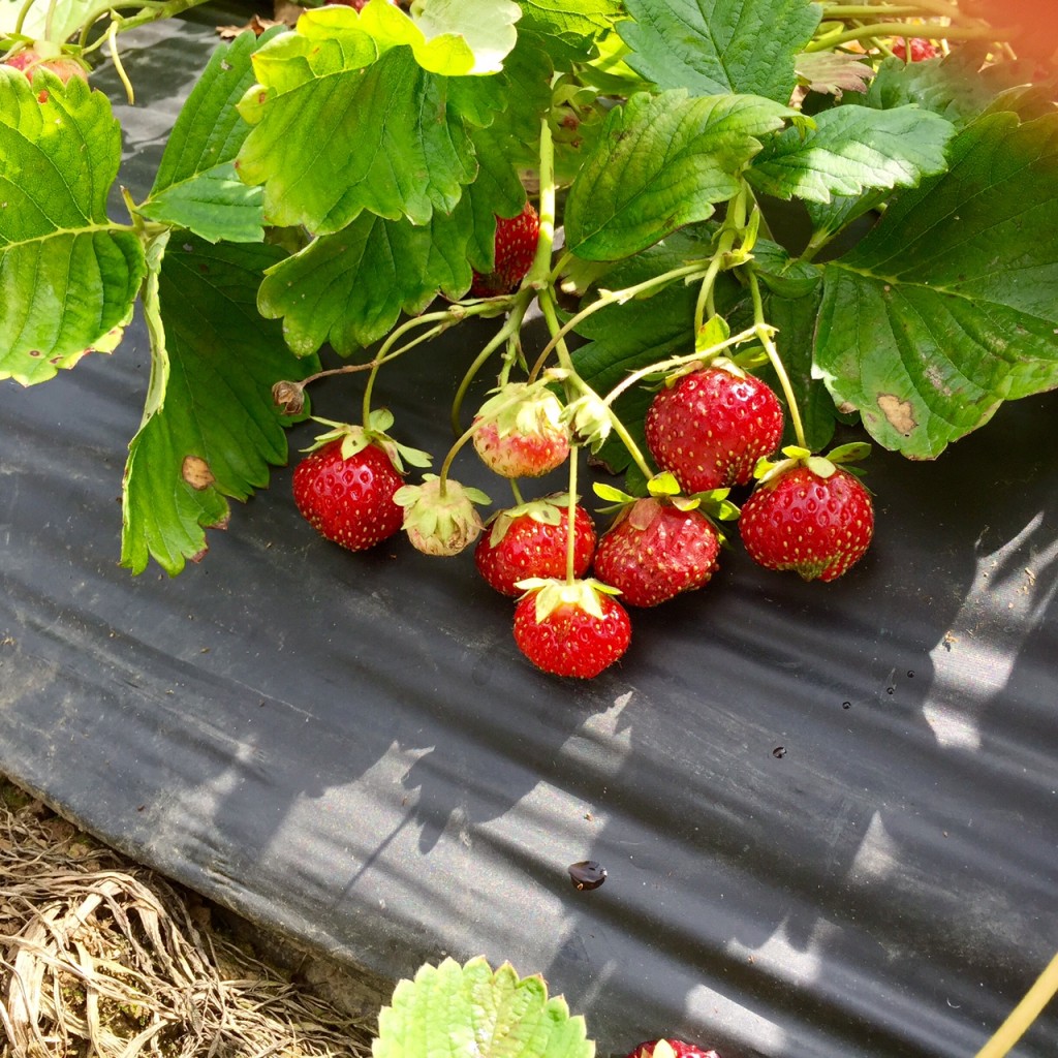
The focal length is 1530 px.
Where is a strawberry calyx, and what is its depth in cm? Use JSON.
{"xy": [672, 497], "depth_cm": 32.6}
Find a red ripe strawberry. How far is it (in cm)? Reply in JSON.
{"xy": [713, 428], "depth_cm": 31.7}
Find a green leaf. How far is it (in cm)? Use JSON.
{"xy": [205, 401], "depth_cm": 36.5}
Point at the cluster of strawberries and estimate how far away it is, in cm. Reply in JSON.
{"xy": [560, 529], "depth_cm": 33.0}
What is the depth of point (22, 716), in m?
0.359
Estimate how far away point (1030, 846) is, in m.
0.311
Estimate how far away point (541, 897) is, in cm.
32.2
